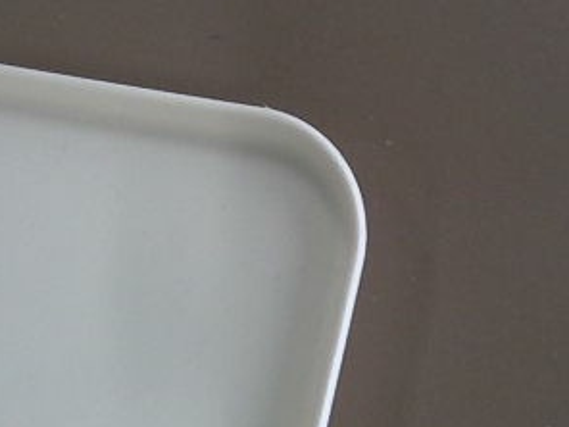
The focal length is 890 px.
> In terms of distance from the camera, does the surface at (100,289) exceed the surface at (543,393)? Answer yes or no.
Yes.
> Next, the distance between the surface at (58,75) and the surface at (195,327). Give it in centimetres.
Between the surface at (58,75) and the surface at (195,327), the distance is 8.4 centimeters.
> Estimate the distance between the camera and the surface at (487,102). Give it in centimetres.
The depth at the surface at (487,102) is 23.4 centimeters.
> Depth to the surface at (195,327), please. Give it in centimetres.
From the lens, the surface at (195,327) is about 24.6 centimeters away.
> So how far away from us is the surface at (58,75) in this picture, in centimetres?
In this image, the depth of the surface at (58,75) is roughly 26.2 centimeters.
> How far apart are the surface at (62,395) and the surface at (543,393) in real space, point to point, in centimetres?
The distance from the surface at (62,395) to the surface at (543,393) is 13.3 centimeters.
